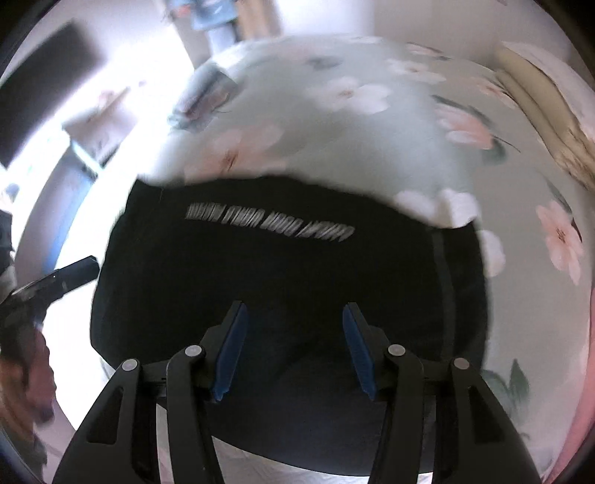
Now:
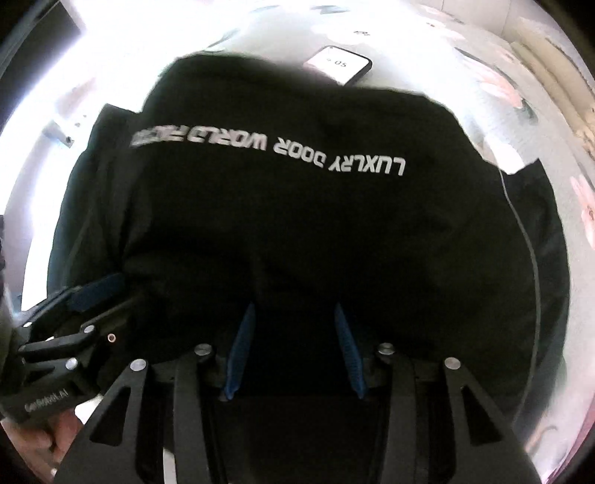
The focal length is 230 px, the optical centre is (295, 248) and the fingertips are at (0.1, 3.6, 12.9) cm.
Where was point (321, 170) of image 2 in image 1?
[287, 238]
